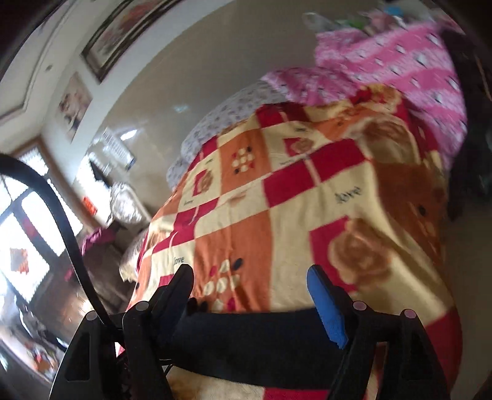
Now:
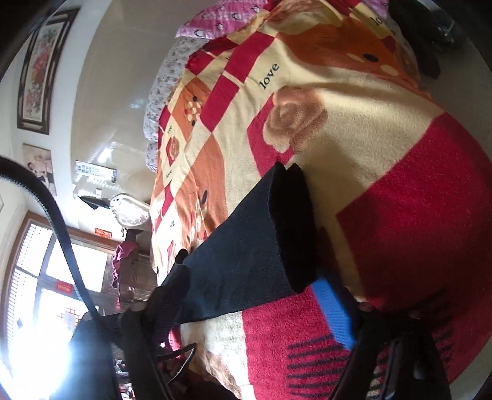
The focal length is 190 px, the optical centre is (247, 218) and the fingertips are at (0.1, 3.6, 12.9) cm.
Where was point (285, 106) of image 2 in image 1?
[357, 239]
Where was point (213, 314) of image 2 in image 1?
[226, 377]
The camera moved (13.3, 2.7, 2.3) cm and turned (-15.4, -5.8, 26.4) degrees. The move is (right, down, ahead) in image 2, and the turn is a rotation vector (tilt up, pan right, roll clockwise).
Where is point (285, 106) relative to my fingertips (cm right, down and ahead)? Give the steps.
Match in image 1: (357, 239)
Lens distortion: too large to triangulate
Estimated depth: about 21.3 cm
Right of the camera: about 4.9 cm
Down from the camera: about -14.6 cm
From the fingertips = (right, down, depth) - fingertips = (4.9, -14.6, 21.3) - (0.1, 3.6, 12.9) = (4.8, -18.2, 8.4) cm
Between the fingers? no
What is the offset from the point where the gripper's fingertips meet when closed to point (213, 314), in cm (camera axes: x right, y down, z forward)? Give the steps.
Match in image 1: (226, 377)
Lens distortion: too large to triangulate
Estimated depth: about 22.6 cm
Right of the camera: about -4.5 cm
Down from the camera: about 12.7 cm
From the fingertips = (right, down, depth) - fingertips = (-4.5, 12.7, 22.6) - (0.1, 3.6, 12.9) = (-4.6, 9.1, 9.7) cm
Between the fingers? no
